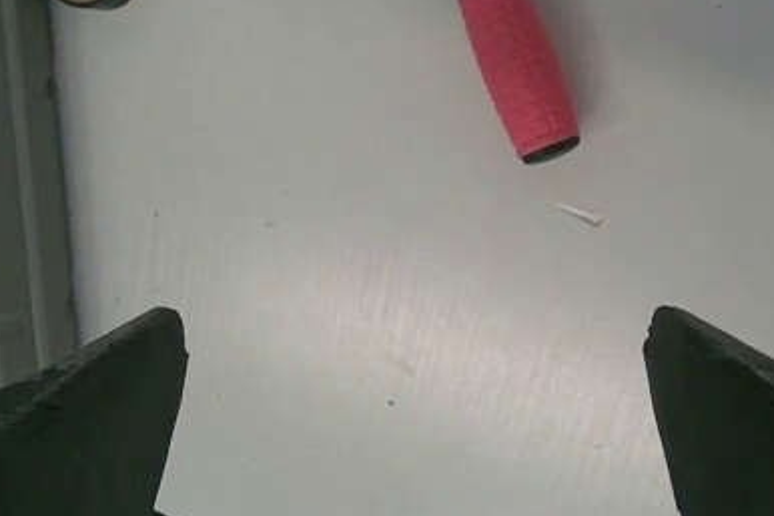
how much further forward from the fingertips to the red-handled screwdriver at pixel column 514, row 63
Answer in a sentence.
Ignoring sideways offset, the red-handled screwdriver at pixel column 514, row 63 is ahead of the fingertips along the gripper's axis by 3.8 inches.

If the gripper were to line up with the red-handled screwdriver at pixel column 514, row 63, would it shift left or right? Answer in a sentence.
To grasp the red-handled screwdriver at pixel column 514, row 63, the jaws have to slide right.

